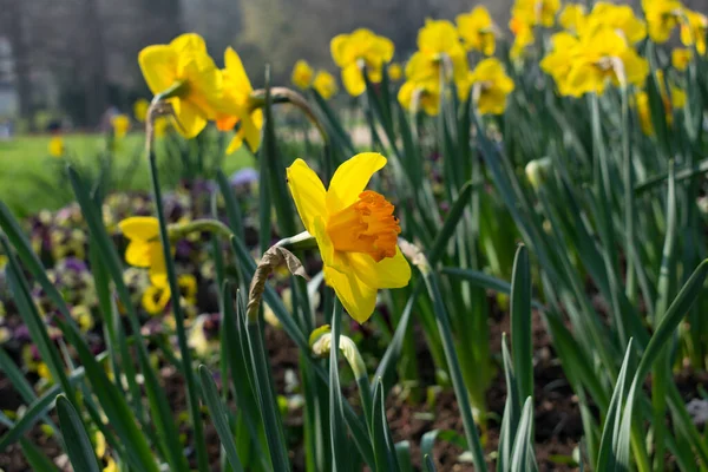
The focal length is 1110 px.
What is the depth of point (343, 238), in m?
0.569
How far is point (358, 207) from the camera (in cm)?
56.9
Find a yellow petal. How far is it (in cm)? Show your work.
Location: (307, 194)
Opposite edges: (297, 159), (314, 234)
Size in the image = sqrt((314 - 297)**2 + (234 - 159)**2) = 77 px
Physical size ~ 3.8 cm
Distance from the camera = focal length * physical size / size in the image = 1110 * 3.8 / 77 = 54.8 cm
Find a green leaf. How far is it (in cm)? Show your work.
Location: (522, 323)
Opposite edges: (519, 246), (524, 397)
Size in the image = sqrt((524 - 519)**2 + (397 - 246)**2) = 151 px
Physical size ~ 9.8 cm
Distance from the camera = focal length * physical size / size in the image = 1110 * 9.8 / 151 = 72.0 cm
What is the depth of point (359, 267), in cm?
58.5
